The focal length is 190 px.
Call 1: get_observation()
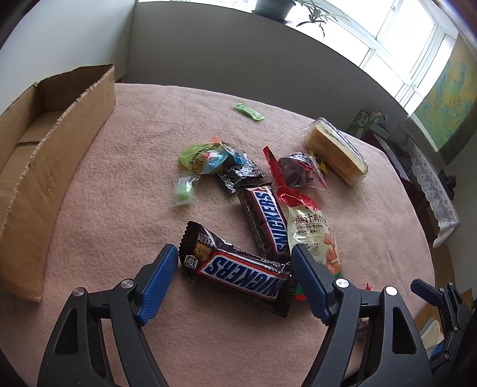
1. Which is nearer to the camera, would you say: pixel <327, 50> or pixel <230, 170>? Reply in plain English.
Pixel <230, 170> is closer.
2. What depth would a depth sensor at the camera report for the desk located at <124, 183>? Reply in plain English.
Around 14.2 centimetres.
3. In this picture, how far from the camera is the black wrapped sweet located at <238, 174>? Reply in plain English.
Around 17.6 centimetres.
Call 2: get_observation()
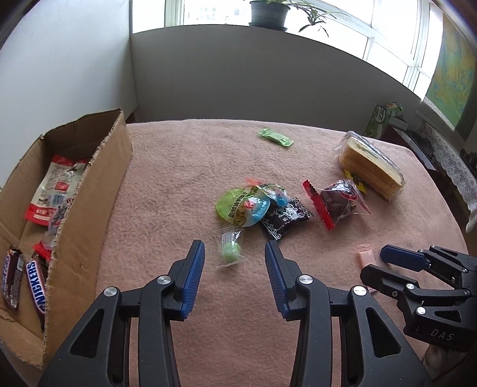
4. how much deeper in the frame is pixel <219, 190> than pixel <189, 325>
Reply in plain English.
About 8.7 centimetres.
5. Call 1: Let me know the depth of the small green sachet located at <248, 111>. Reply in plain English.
Its depth is about 26.7 centimetres.
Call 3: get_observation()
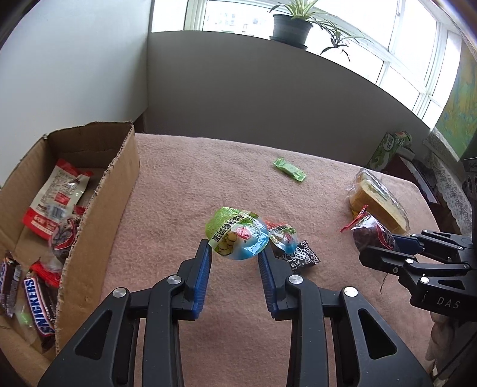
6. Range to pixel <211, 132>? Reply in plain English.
Roughly 73.4 centimetres from the viewpoint.
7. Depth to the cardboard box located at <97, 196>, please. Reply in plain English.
About 10.2 centimetres from the camera.
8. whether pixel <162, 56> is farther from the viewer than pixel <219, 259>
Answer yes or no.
Yes.
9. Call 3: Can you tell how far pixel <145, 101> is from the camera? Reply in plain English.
That's 59.1 centimetres.
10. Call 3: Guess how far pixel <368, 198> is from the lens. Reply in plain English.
Approximately 20.1 centimetres.
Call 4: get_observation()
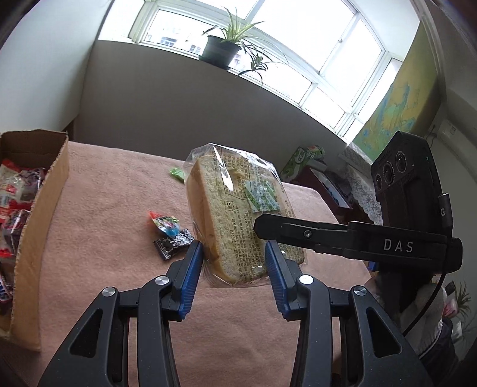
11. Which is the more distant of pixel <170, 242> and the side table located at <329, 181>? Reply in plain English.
The side table located at <329, 181> sits farther back.
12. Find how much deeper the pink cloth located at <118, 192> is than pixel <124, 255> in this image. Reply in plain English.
It's 5.3 centimetres farther away.
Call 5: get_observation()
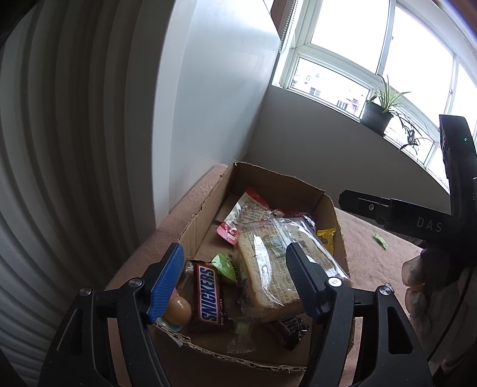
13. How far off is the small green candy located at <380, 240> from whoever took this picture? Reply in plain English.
32.1 centimetres, roughly.
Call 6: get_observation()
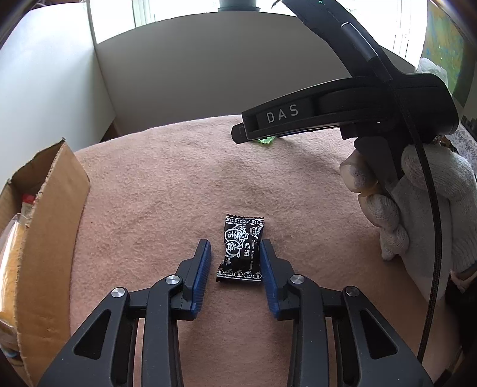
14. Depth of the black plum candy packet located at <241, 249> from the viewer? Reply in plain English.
11.5 centimetres.
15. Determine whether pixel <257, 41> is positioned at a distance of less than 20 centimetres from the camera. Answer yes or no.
No.
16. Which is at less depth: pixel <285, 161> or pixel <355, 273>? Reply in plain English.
That's pixel <355, 273>.
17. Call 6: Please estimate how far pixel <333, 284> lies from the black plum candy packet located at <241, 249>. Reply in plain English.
About 7.1 centimetres, straight-line.
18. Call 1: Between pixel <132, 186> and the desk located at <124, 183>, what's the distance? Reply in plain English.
They're about 0.9 centimetres apart.
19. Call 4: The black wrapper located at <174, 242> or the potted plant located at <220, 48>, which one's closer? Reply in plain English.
Pretty sure it's the black wrapper.
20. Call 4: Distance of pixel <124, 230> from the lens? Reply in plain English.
Around 19.3 centimetres.
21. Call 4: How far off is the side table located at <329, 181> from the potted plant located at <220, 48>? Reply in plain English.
It's about 89.3 centimetres.
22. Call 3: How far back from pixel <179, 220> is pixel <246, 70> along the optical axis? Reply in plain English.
by 37.9 centimetres
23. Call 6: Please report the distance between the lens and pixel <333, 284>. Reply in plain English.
The camera is 10.6 centimetres from pixel <333, 284>.
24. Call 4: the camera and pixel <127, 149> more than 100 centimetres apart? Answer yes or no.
No.
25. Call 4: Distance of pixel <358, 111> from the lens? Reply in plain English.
Its depth is about 179.1 centimetres.
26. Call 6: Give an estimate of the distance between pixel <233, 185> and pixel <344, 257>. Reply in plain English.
About 11.0 centimetres.
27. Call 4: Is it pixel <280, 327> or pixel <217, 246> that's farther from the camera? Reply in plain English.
Pixel <280, 327> is the farther one.
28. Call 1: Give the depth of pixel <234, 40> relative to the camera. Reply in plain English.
Maybe 51.2 centimetres.
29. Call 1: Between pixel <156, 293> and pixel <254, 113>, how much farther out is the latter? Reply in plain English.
Roughly 19.6 centimetres.
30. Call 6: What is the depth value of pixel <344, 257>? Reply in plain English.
Somewhere near 11.8 centimetres.
